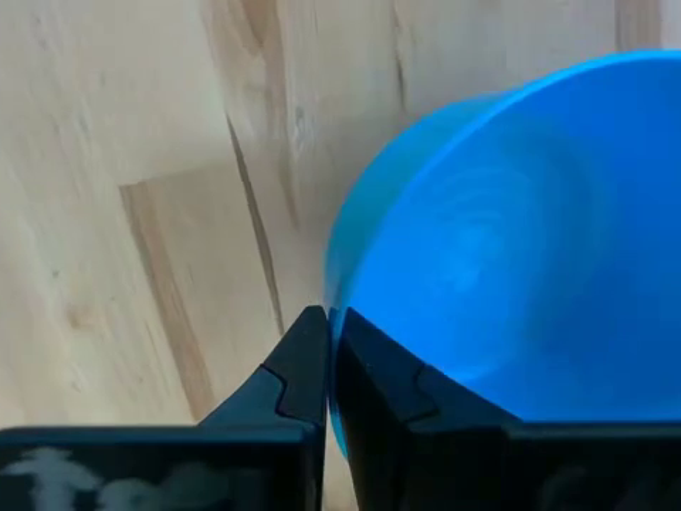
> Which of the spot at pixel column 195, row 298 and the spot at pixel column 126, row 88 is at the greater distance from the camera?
The spot at pixel column 195, row 298
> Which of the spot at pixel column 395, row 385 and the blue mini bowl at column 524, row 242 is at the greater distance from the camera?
The blue mini bowl at column 524, row 242
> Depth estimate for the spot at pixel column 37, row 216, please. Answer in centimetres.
15.5 cm
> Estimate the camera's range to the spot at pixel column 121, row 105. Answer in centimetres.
14.4 cm
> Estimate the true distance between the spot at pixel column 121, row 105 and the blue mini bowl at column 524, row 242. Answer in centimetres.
13.7 cm
